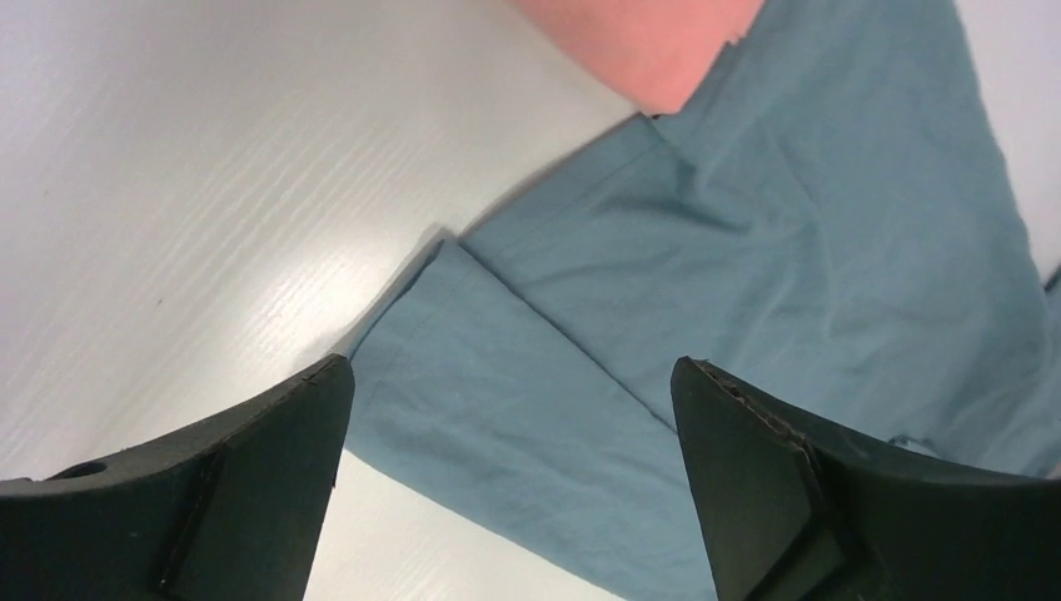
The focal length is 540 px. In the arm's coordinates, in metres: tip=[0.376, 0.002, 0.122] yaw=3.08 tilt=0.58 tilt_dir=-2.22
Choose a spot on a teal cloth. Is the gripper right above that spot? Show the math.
Teal cloth: pixel (778, 234)
Going straight down, the gripper lands at: (440, 255)
Gap right in the image ≈ 0.190 m
Gap up in the image ≈ -0.006 m (measured in the arm's xy plane; from this camera angle, the point appears above the landing spot)
Image right, in the arm's axes = (cos(yaw), sin(yaw)) = (cos(3.08), sin(3.08)) = (-0.998, 0.062)
Image up, in the arm's axes = (-sin(yaw), cos(yaw)) = (-0.062, -0.998)
Move = gap right × image right + gap up × image up = 0.190 × (-0.998, 0.062) + (-0.006) × (-0.062, -0.998) = (-0.189, 0.018) m
Goal = tip + move = (0.376, 0.002) + (-0.189, 0.018) = (0.187, 0.020) m
Length of the move = √((-0.189)² + 0.018²) = 0.190 m
Lined up (within 0.02 m)? 0.190 ≥ 0.02, so no
